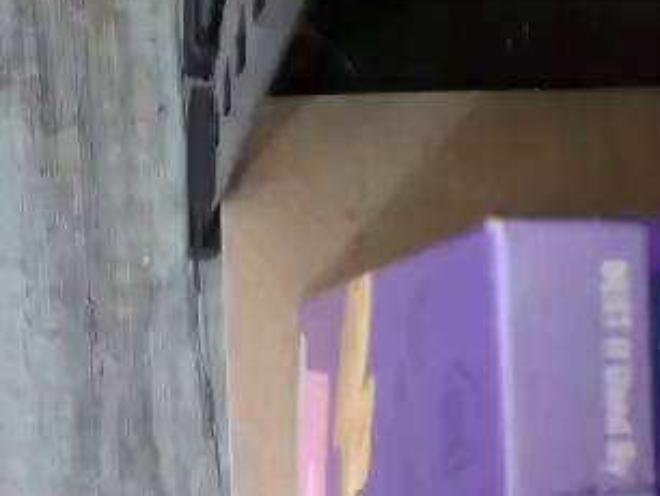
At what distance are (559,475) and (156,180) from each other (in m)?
0.285

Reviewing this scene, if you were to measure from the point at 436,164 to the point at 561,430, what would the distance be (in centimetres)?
21.2

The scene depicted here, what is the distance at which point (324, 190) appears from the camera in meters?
0.315

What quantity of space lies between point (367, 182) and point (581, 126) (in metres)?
0.055

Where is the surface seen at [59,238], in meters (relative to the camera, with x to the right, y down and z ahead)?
(-0.079, -0.003, 0.377)

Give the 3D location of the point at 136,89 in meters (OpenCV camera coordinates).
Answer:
(-0.057, -0.047, 0.385)

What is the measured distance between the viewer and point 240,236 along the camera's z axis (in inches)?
12.25

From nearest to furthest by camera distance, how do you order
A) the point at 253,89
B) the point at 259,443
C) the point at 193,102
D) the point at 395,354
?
the point at 395,354 < the point at 253,89 < the point at 259,443 < the point at 193,102

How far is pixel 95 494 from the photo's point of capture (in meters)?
0.370

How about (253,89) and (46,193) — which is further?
(46,193)

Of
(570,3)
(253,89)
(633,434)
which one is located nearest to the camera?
(633,434)

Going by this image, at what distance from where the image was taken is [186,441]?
1.235 ft

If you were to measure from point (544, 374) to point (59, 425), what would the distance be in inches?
11.01

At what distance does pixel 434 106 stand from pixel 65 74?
0.121 m

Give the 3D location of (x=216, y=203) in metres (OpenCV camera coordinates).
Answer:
(-0.027, -0.011, 0.314)

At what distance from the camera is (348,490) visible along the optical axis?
195 mm

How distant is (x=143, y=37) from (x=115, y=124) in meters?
0.027

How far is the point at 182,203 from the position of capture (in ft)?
1.260

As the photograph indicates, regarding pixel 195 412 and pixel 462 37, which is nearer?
pixel 462 37

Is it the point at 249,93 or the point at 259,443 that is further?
the point at 259,443

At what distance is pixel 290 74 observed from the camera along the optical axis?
0.304m

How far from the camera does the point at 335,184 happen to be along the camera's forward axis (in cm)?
31.6

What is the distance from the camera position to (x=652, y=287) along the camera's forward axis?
0.369 ft
